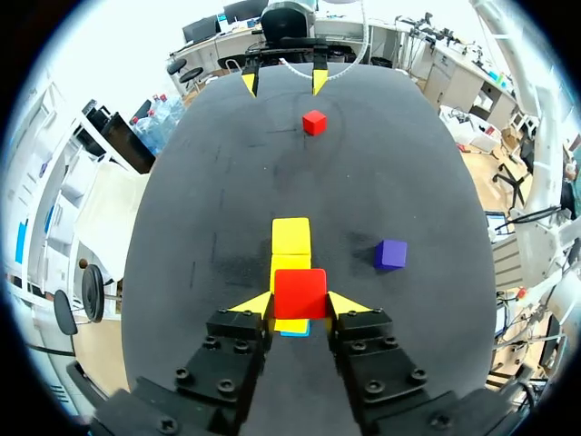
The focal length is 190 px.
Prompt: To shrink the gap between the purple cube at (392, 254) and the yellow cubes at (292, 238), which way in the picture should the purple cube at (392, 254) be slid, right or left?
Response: left

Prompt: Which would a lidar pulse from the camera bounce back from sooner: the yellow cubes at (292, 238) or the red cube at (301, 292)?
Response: the red cube

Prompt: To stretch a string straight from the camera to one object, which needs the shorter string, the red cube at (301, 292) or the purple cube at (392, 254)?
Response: the red cube

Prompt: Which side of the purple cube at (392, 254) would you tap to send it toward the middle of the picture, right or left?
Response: right

